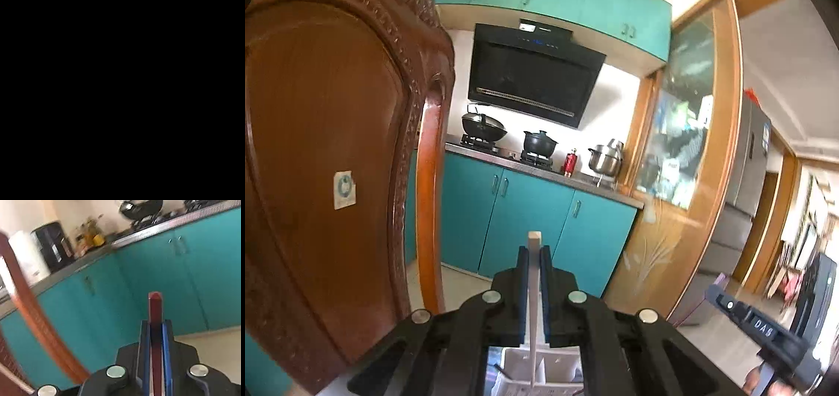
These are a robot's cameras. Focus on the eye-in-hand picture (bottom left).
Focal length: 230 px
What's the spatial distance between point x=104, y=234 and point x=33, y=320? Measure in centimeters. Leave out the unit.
166.4
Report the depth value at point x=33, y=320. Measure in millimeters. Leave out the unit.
423
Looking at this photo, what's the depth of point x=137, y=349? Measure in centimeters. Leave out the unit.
10.0
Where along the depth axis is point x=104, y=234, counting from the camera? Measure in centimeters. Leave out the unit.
197.0
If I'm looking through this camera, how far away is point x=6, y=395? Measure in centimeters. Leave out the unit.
32.1
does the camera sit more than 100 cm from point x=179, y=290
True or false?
True.
